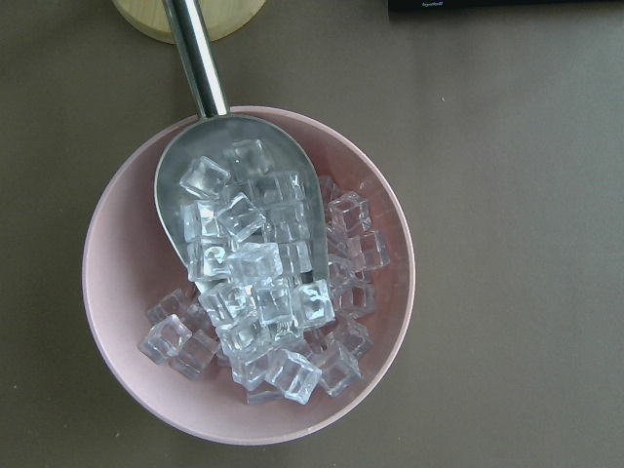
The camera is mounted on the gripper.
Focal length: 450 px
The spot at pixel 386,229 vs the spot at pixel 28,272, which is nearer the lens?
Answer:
spot at pixel 386,229
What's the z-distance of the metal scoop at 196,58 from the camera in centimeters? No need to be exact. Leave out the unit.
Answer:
24
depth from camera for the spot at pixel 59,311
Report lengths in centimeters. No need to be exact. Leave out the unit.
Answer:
37
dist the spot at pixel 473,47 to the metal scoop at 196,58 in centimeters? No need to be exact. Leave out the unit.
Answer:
23
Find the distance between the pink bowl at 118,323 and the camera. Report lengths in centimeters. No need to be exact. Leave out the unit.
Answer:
29
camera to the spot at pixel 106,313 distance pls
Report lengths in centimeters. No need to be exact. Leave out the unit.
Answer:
28
